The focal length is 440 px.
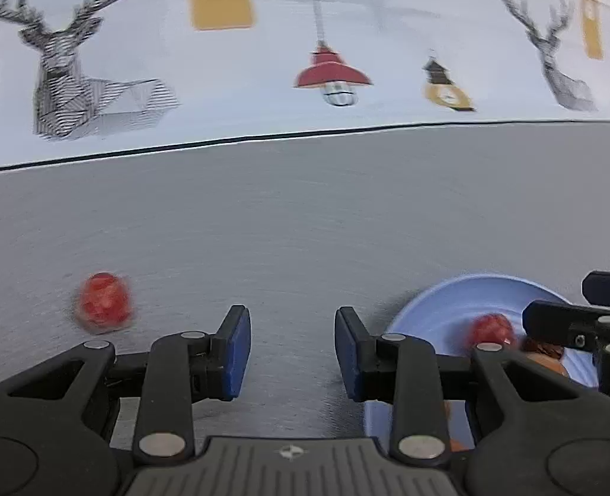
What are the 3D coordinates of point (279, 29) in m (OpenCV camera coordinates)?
(-0.024, -0.207, 0.386)

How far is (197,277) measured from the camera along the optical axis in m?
0.261

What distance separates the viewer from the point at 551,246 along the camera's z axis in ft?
1.116

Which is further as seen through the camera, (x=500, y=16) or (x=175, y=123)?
(x=500, y=16)

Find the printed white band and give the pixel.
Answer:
[278, 9]

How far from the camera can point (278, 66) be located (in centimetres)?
38.6

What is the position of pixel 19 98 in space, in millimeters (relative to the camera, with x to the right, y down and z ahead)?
(-243, -122, 304)

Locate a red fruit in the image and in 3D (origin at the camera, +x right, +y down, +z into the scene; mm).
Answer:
[104, 299], at (-104, 28, 213)

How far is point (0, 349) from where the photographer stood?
0.199 meters

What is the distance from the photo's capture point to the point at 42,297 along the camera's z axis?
22.6 cm

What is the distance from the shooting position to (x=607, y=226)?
376 mm

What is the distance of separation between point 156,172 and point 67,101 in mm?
113

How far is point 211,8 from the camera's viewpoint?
358 millimetres

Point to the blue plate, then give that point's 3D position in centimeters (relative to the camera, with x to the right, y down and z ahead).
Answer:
(433, 305), at (7.7, 3.5, 25.7)

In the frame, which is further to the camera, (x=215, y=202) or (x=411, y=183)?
(x=411, y=183)

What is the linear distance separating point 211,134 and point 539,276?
0.286 metres

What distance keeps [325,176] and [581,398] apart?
0.285 m

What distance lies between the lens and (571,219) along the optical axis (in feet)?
1.213

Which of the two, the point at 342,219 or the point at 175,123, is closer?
the point at 342,219

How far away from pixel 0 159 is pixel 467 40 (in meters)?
0.508
